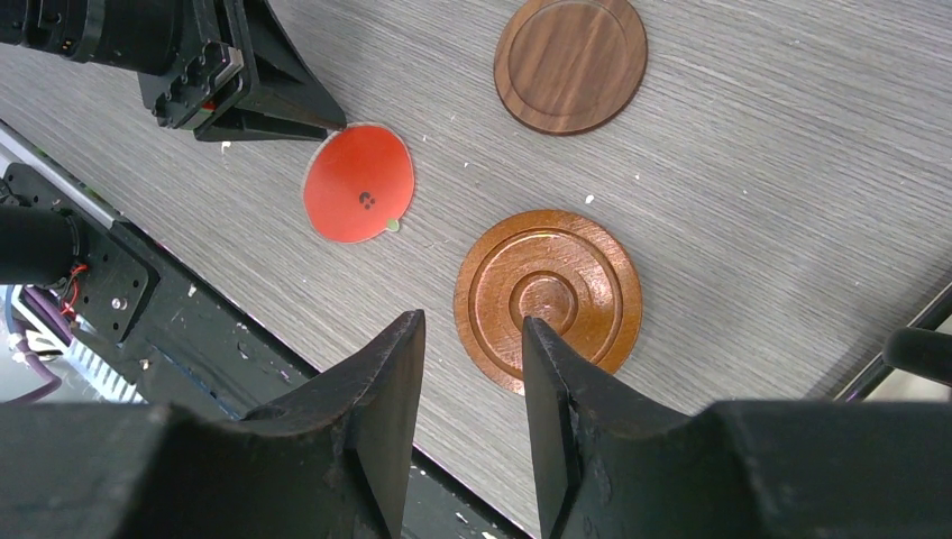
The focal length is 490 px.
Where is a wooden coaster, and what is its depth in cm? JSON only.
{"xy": [547, 268], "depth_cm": 28.3}
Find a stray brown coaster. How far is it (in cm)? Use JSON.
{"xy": [569, 64], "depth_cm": 28.4}
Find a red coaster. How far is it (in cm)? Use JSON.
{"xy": [358, 182], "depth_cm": 33.1}
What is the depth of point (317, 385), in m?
0.09
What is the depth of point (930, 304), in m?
0.22
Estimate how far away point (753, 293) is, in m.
0.26
